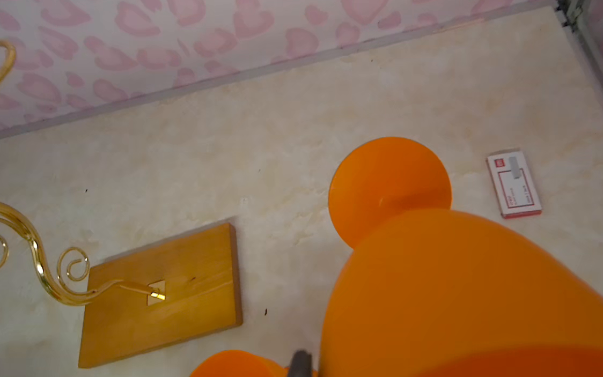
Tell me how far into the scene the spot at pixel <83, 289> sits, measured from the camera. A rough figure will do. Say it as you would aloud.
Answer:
Twenty-one inches.
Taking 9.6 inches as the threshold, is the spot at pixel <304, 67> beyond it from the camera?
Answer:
Yes.
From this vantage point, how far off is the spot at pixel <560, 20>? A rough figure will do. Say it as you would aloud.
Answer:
Nineteen inches.
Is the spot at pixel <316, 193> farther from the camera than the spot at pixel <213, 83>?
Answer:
No.
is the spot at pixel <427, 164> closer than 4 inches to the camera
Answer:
No.
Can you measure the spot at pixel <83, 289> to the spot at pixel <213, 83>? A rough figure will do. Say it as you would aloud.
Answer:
Fourteen inches.
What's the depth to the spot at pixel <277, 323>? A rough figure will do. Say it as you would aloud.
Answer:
Seventeen inches.
